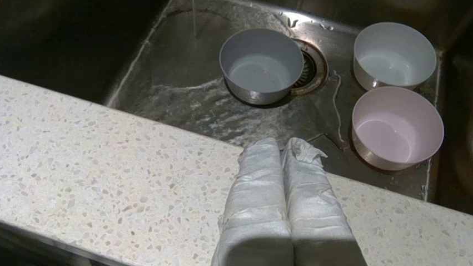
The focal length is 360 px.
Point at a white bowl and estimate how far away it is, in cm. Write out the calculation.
Location: (394, 54)
Endpoints: (352, 57), (436, 54)
Apparent size = sqrt((436 - 352)**2 + (57 - 54)**2) = 84 px
Physical size ~ 12.3 cm
Distance = focal length * physical size / apparent size = 360 * 12.3 / 84 = 52.7 cm
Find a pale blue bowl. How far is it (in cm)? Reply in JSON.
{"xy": [260, 64], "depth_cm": 55.3}
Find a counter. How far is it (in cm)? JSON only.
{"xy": [54, 162], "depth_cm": 23.4}
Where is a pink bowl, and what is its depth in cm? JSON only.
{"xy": [397, 128], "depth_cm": 50.7}
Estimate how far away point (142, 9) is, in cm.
54.2
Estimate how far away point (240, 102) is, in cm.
53.3
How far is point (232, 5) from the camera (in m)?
0.61
